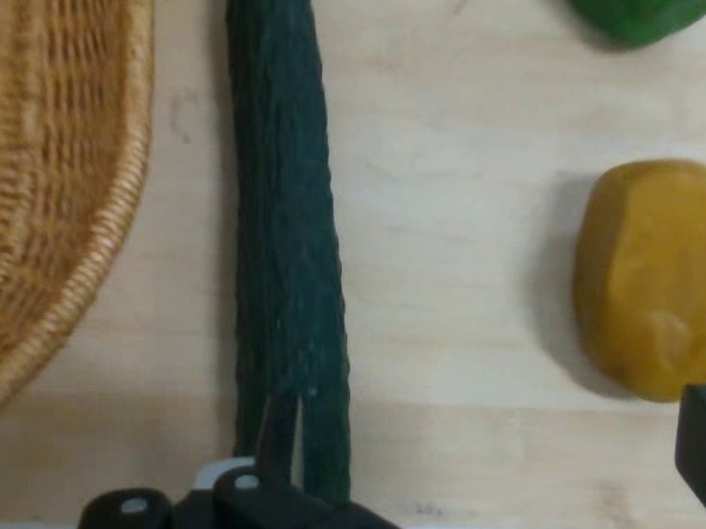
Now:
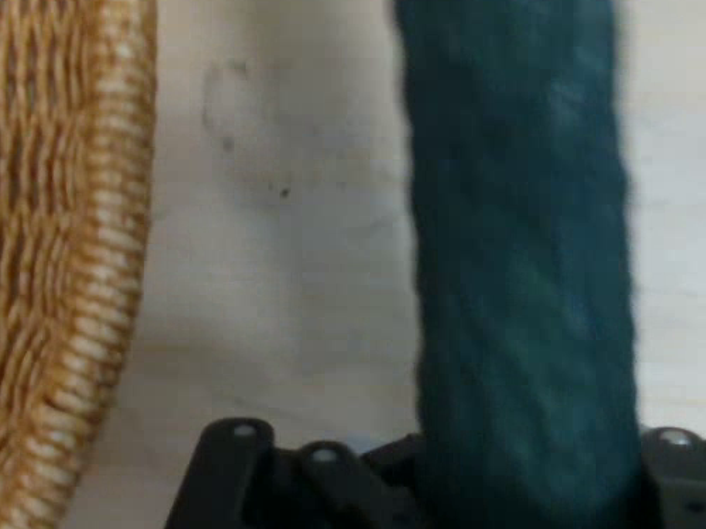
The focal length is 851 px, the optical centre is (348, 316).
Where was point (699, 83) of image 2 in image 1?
[466, 110]
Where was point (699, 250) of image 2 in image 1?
[470, 202]
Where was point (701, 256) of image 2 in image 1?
[471, 205]
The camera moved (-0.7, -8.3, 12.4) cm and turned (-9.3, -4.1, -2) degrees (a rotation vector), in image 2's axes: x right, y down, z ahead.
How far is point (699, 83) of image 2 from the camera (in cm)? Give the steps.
Match in image 1: (466, 110)
Lens distortion: small
Corrected for the turn = (466, 110) rotated by (9.3, 4.1, 2) degrees = (547, -42)
Disparity in x = 547 - 699 = -152 px
Pixels from centre = 547 - 348 = 199 px
Depth = (focal length * move right - pixels from centre * move ahead) / disparity = (851 * (-0.7) - 199 * 12.4) / (-152) = (-595.7 - 2467.6) / (-152) = -3063.3 / (-152) = 20.2 cm
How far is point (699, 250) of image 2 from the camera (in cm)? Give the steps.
Match in image 1: (470, 202)
Lens distortion: small
Corrected for the turn = (470, 202) rotated by (9.3, 4.1, 2) degrees = (545, 60)
Disparity in y = 60 - 250 = -190 px
Pixels from centre = 60 - 316 = -256 px
Depth = (focal length * move down - pixels from centre * move ahead) / disparity = (851 * (-8.3) - (-256) * 12.4) / (-190) = (-7063.3 - (-3174.4)) / (-190) = -3888.9 / (-190) = 20.5 cm
